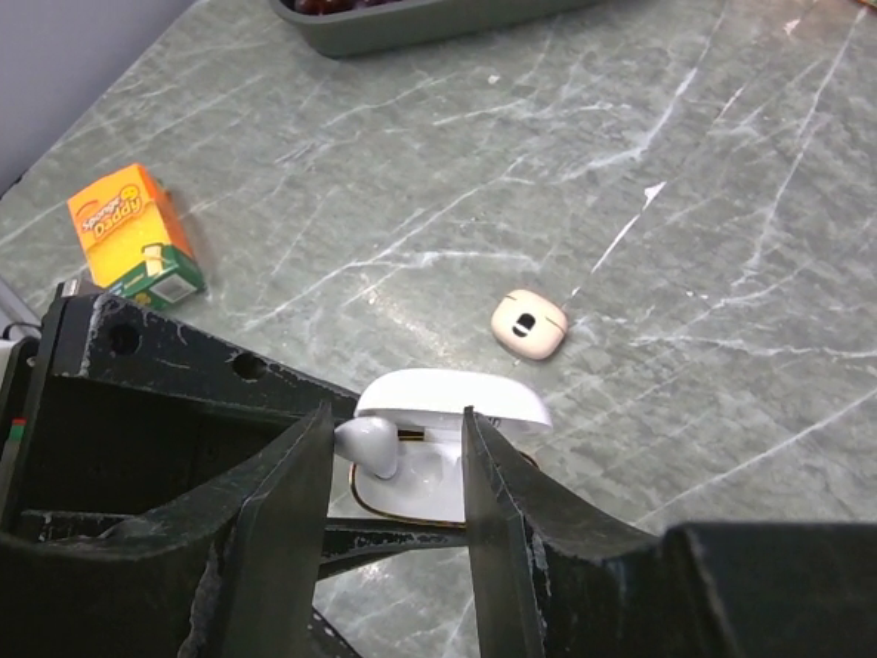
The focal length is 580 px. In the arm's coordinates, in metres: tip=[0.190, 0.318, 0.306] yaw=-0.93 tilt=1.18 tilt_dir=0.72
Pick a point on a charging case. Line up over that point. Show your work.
Charging case: pixel (423, 399)
Going straight down, the gripper lands at: (402, 429)
Gap right in the picture ≈ 0.008 m
Gap up in the picture ≈ 0.007 m
Picture right, in the arm's axes = (cos(yaw), sin(yaw)) = (cos(-0.93), sin(-0.93)) = (0.598, -0.802)
Picture up, in the arm's axes = (-sin(yaw), cos(yaw)) = (0.802, 0.598)
Move = gap right × picture right + gap up × picture up = 0.008 × (0.598, -0.802) + 0.007 × (0.802, 0.598) = (0.010, -0.002) m
New position = tip + move = (0.190, 0.318) + (0.010, -0.002) = (0.200, 0.316) m
Distance to move = √(0.010² + (-0.002)²) = 0.010 m
Lined up to begin with (within 0.02 m)? 0.010 < 0.02, so yes
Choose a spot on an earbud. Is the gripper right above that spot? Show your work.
Earbud: pixel (367, 439)
Going straight down, the gripper lands at: (402, 429)
Gap right in the picture ≈ -0.007 m
Gap up in the picture ≈ -0.003 m
Picture right, in the arm's axes = (cos(yaw), sin(yaw)) = (cos(-0.93), sin(-0.93)) = (0.598, -0.802)
Picture up, in the arm's axes = (-sin(yaw), cos(yaw)) = (0.802, 0.598)
Move = gap right × picture right + gap up × picture up = -0.007 × (0.598, -0.802) + (-0.003) × (0.802, 0.598) = (-0.007, 0.004) m
New position = tip + move = (0.190, 0.318) + (-0.007, 0.004) = (0.183, 0.322) m
Distance to move = √((-0.007)² + 0.004²) = 0.008 m
Lined up (within 0.02 m)? 0.008 < 0.02, so yes
